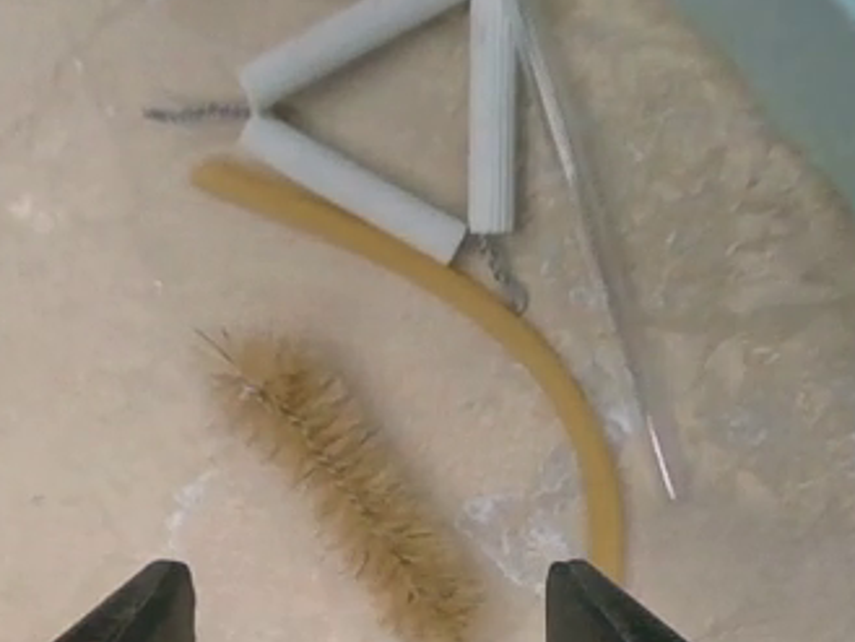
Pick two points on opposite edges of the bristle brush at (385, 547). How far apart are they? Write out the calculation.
Physical size ≈ 2.4 cm
Endpoints: (355, 571), (433, 511)
Size in the image = √((433 − 355)² + (571 − 511)²) = 98 px
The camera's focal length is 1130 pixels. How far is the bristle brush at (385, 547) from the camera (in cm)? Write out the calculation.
Distance = focal length × physical size ÷ size in the image = 1130 × 2.4 ÷ 98 = 27.7 cm
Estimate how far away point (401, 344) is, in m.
0.268
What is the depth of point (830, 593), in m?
0.278
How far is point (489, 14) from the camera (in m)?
0.249
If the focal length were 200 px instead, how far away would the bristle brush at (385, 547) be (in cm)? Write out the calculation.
Distance = focal length × physical size ÷ size in the image = 200 × 2.4 ÷ 98 = 4.9 cm
